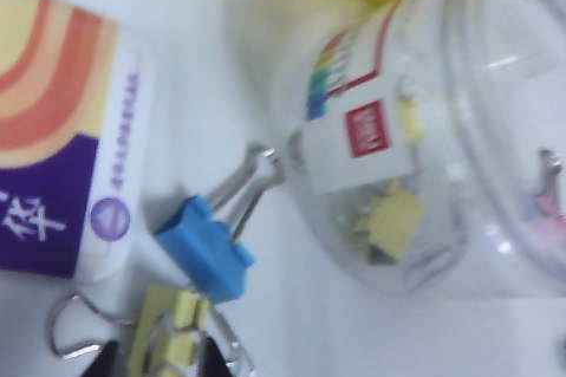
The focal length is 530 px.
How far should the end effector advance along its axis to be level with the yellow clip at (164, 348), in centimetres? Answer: 1.7 cm.
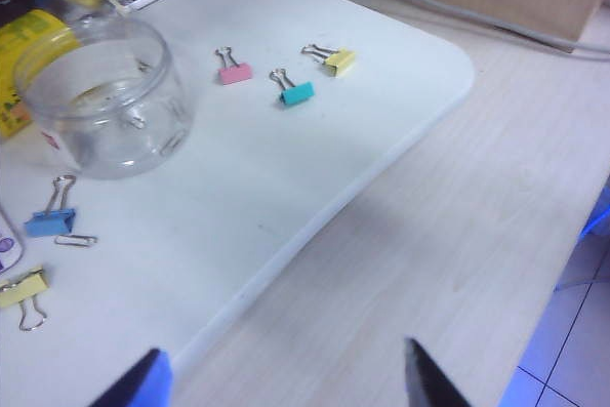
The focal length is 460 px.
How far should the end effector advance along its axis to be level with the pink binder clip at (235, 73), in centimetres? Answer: 31.8 cm.
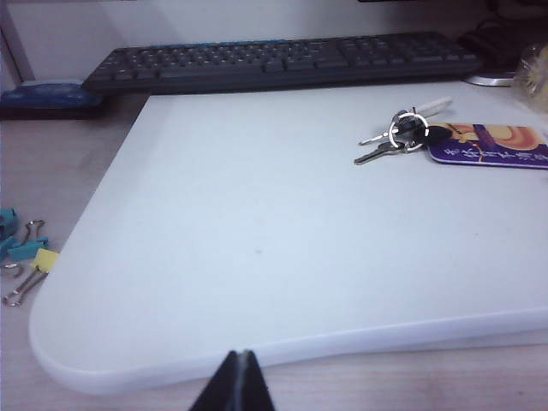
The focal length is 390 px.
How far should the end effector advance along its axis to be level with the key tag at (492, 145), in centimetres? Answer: 24.9 cm.
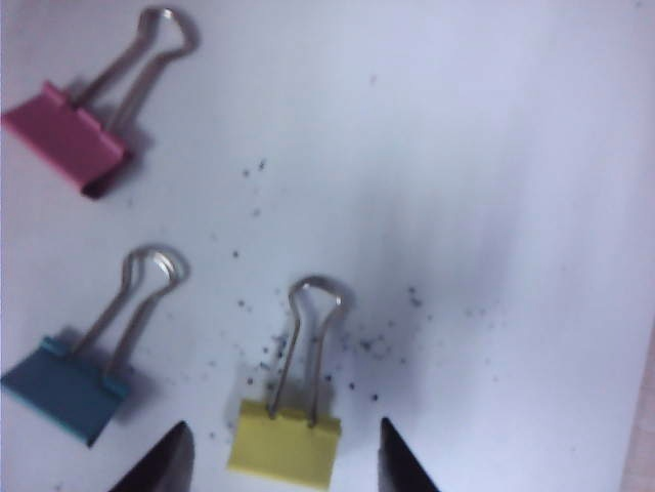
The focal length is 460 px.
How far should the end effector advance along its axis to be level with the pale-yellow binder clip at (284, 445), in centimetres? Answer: 1.0 cm.
